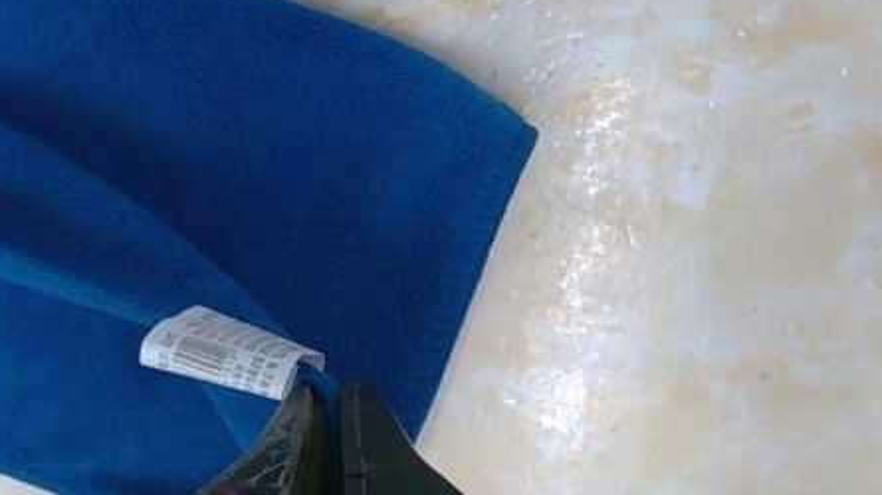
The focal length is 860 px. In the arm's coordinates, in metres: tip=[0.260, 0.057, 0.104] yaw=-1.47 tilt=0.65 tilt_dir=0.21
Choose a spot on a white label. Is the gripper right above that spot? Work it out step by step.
White label: pixel (205, 347)
Going straight down, the gripper lands at: (371, 283)
Gap right in the image: about -0.023 m
Gap up in the image: about 0.008 m (as if seen from straight overhead; perspective puts the point's pixel below the landing spot)
Image right, in the arm's axes = (cos(yaw), sin(yaw)) = (cos(-1.47), sin(-1.47)) = (0.101, -0.995)
Image up, in the arm's axes = (-sin(yaw), cos(yaw)) = (0.995, 0.101)
Move = gap right * image right + gap up * image up = -0.023 * (0.101, -0.995) + 0.008 * (0.995, 0.101) = (0.006, 0.024) m
Goal = tip + move = (0.260, 0.057) + (0.006, 0.024) = (0.266, 0.081) m
Length of the move = sqrt(0.006^2 + 0.024^2) = 0.025 m
Lined up (within 0.02 m)? 0.025 >= 0.02, so no
